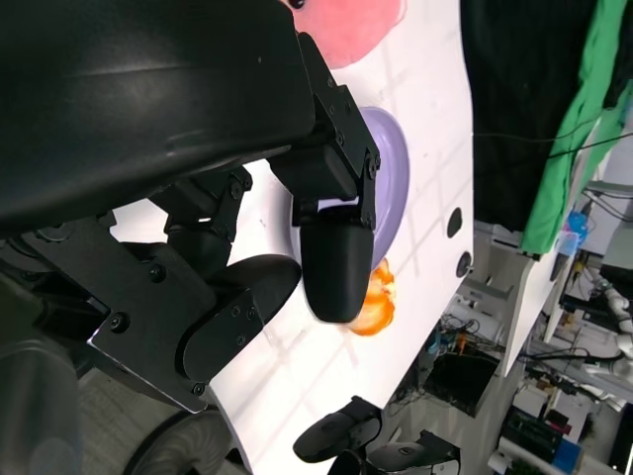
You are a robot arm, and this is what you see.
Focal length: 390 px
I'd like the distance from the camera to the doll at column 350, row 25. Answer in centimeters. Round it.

26 centimeters.

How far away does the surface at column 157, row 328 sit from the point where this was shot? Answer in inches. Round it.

3 inches.

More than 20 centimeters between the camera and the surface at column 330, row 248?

No.

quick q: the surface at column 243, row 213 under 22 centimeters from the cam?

No.

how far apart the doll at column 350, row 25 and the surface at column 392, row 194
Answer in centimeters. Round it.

25 centimeters.

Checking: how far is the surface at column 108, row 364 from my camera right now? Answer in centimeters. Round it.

8 centimeters.

